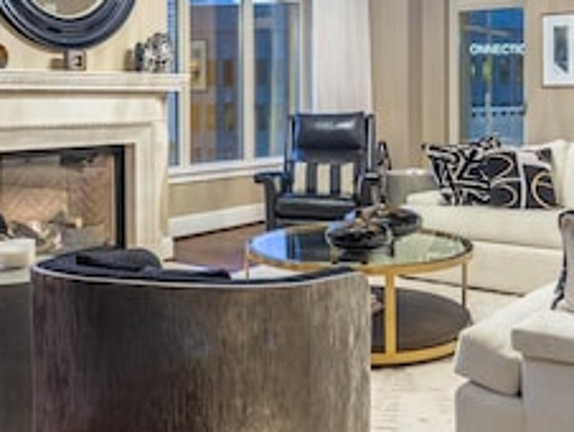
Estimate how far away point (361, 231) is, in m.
3.666
